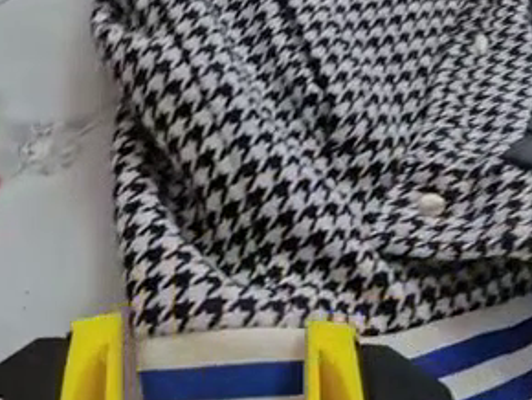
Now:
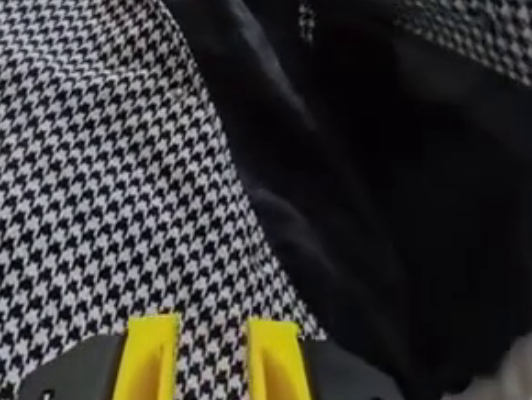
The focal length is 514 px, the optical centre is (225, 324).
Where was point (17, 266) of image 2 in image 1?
[390, 44]
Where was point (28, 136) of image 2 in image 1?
out of view
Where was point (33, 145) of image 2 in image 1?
out of view
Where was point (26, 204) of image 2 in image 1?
out of view
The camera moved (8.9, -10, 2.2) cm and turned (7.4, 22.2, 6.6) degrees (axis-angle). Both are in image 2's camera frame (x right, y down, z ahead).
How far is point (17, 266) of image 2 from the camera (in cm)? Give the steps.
Match in image 1: (390, 44)
Lens distortion: too large to triangulate
Depth by eye ~ 28.6 cm
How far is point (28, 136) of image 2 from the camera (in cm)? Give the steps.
Match in image 1: out of view, so can't triangulate
Depth by eye ~ 31.1 cm
